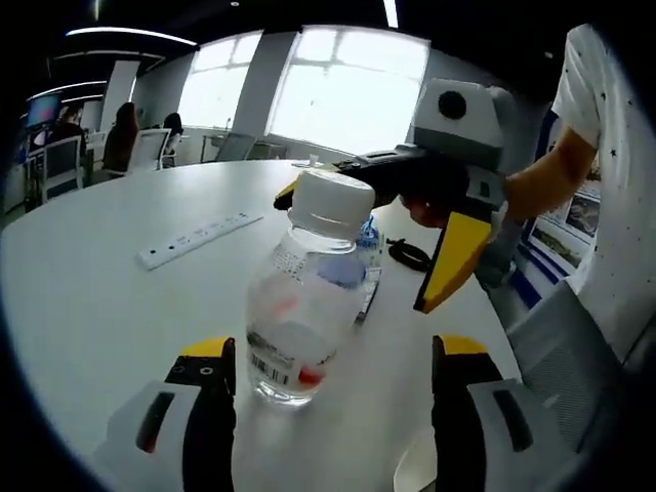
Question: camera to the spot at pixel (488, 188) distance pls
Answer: approx. 4.2 inches

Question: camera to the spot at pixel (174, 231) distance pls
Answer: approx. 12.3 inches

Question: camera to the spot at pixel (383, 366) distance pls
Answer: approx. 8.1 inches

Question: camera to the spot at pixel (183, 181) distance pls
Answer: approx. 22.3 inches

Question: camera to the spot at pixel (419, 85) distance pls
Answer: approx. 71.9 inches

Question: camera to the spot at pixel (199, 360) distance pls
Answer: approx. 2.7 inches

